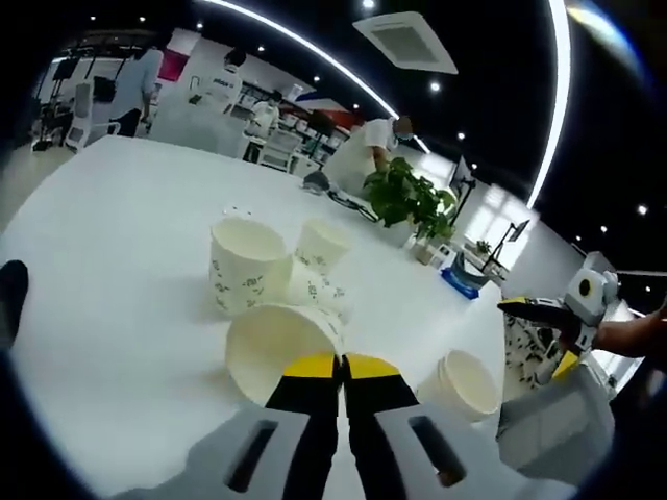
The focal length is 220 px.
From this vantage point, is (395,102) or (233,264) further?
(395,102)

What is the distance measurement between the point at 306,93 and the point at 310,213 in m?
6.076

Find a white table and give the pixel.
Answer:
(125, 229)

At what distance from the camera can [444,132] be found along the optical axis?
419.3 cm

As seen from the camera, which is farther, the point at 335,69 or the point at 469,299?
the point at 335,69

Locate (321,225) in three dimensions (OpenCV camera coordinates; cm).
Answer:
(-2.5, -3.5, 32.3)

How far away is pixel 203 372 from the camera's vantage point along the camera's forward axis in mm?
134

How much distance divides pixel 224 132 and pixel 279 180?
365mm

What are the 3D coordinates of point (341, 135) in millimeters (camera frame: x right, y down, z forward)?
(82, -3300, 5836)

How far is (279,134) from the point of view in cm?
269.2

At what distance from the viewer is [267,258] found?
17.8 centimetres

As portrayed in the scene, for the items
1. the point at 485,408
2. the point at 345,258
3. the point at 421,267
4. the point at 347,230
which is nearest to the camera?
the point at 485,408

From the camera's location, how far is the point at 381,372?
82mm

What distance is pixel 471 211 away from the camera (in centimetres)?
496.3

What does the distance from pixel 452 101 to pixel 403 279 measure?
3.994 m

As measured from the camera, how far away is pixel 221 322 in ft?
0.621

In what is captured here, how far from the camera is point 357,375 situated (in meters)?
0.082

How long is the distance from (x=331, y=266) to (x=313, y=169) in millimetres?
3160
